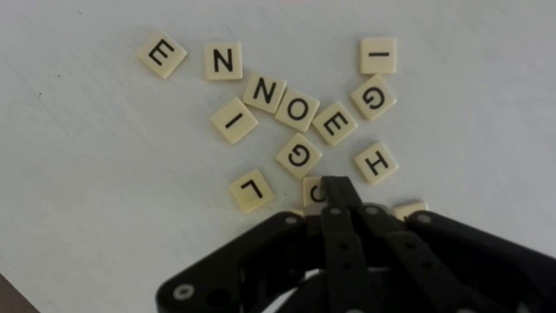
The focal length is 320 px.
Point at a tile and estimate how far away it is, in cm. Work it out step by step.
Pixel: (161, 53)
Endpoints: (147, 41), (176, 66)
Apparent span = √((176 − 147)² + (66 − 41)²) = 38 px
Physical span ≈ 1.9 cm
Depth = focal length × physical span ÷ apparent span = 320 × 1.9 ÷ 38 = 16.0 cm
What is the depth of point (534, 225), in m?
0.19
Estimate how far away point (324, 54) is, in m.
0.17
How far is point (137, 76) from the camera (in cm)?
16.5
